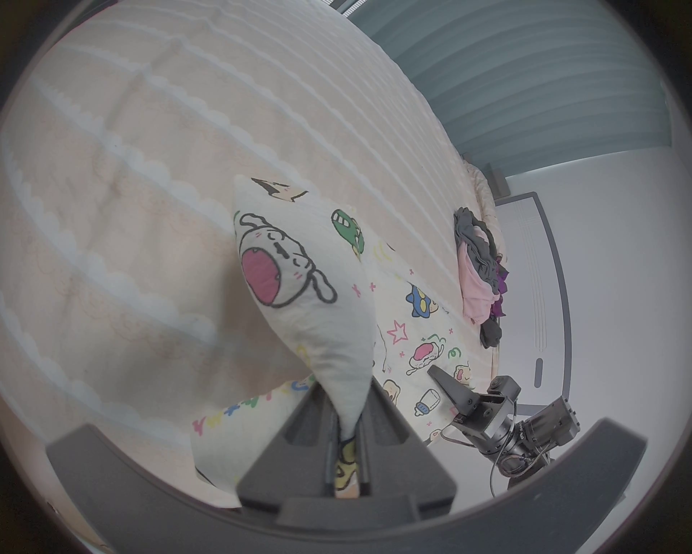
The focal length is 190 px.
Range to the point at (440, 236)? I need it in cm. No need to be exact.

That's 40 cm.

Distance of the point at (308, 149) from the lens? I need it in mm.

The point at (308, 149) sits about 180 mm away.

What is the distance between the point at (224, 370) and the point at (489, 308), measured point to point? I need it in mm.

I'd say 715 mm.

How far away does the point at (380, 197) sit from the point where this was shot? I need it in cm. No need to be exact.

Maybe 25 cm.

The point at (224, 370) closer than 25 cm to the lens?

yes

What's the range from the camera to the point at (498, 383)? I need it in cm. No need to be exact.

About 18 cm.

